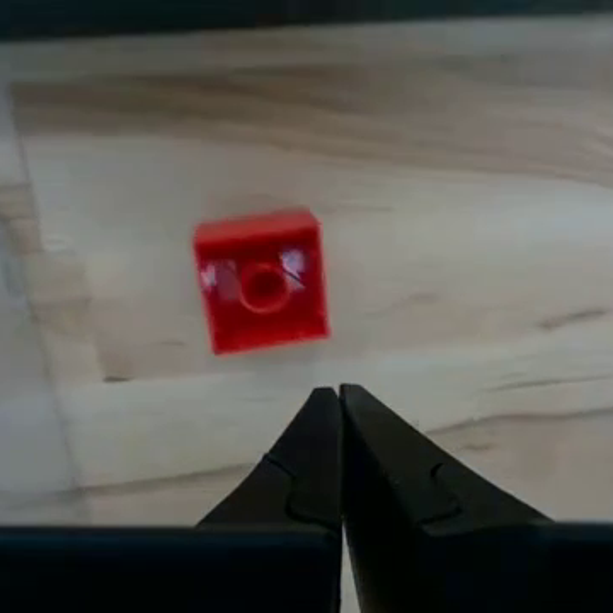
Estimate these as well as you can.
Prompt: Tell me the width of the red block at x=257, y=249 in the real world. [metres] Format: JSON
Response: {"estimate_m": 0.031}

